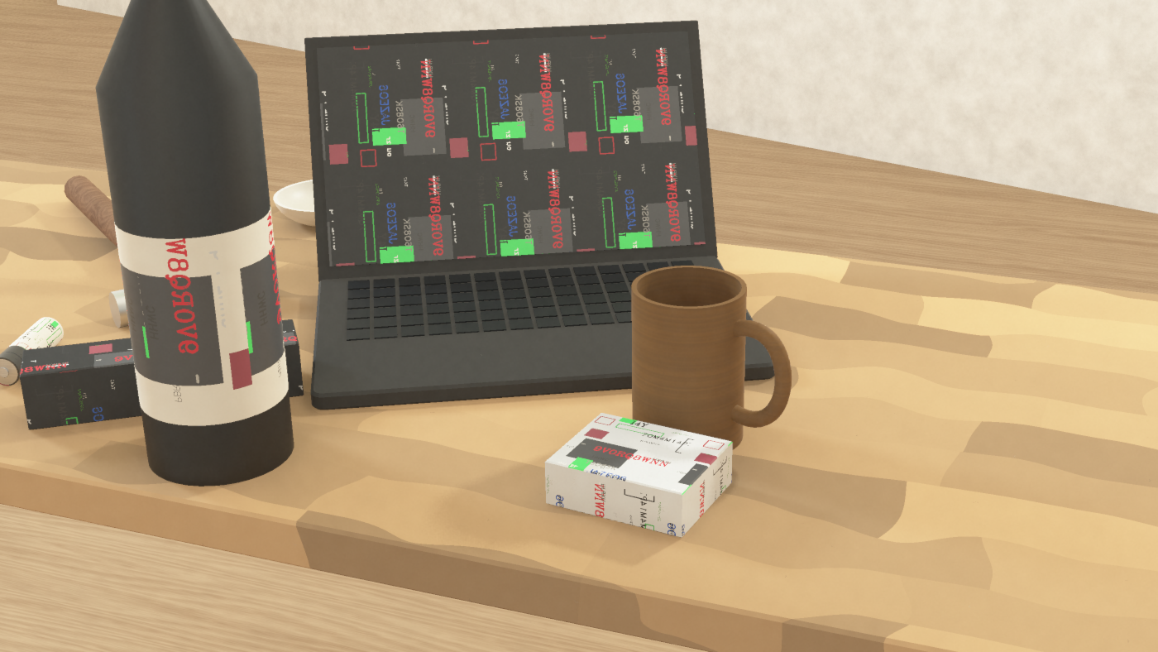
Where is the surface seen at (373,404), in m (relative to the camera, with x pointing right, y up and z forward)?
(-0.133, -0.051, 1.030)

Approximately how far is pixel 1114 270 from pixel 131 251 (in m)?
2.792

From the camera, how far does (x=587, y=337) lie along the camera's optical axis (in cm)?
109.9

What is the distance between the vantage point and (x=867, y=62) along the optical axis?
13.038ft

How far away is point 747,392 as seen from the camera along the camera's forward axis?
104.2 cm

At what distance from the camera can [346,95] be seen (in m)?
1.224

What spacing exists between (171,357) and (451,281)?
12.77 inches

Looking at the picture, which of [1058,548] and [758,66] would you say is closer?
[1058,548]

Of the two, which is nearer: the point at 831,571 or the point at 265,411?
the point at 831,571

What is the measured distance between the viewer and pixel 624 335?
110.1 cm

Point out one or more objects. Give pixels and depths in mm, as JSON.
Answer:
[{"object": "box", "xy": [639, 473], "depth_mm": 885}, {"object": "laptop", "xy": [500, 206], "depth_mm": 1227}]

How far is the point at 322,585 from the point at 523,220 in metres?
1.174

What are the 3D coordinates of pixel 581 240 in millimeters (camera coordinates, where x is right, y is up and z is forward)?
(2, 66, 1231)

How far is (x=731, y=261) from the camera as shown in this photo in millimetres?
1263

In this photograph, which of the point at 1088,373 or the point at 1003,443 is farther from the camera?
the point at 1088,373

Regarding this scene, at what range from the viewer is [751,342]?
1.087 m

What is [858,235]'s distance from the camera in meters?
3.544

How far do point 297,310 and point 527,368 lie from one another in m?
0.222
